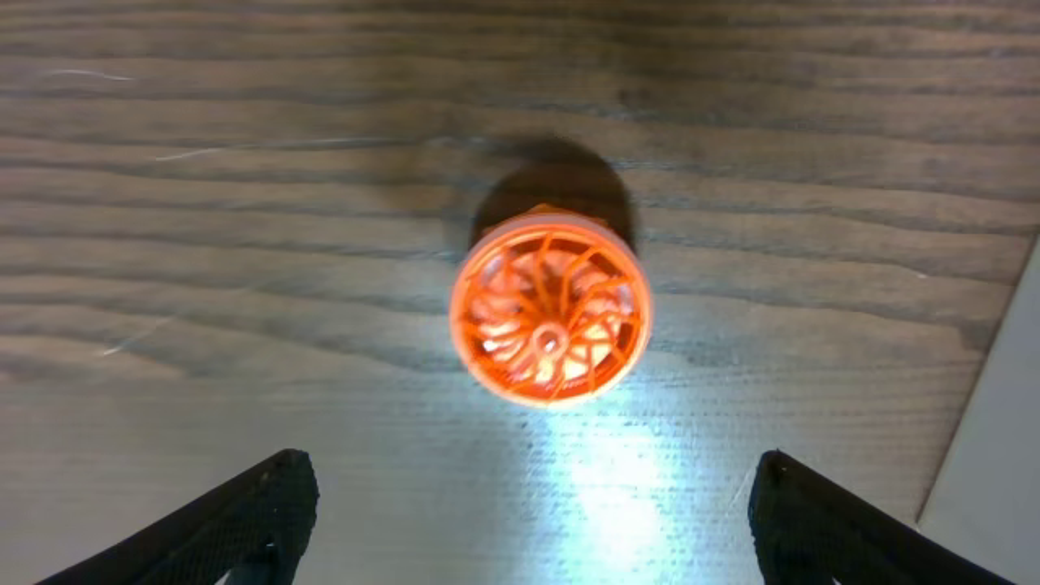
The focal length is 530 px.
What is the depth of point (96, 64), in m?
0.141
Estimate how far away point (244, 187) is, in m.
0.150
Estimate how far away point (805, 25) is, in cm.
13.0
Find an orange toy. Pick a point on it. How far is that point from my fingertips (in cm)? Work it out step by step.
Where the fingertips would meet: at (519, 480), depth ≈ 9.5 cm
Orange toy: at (550, 314), depth ≈ 13.0 cm
Ahead = object depth − fingertip depth = 13.0 − 9.5 = 3.5 cm
Right of the fingertips ≈ 0.7 cm
Down from the fingertips ≈ -2.9 cm
Total distance = √(ahead² + right² + down²) = √(3.5² + 0.7² + (-2.9)²) = 4.6 cm
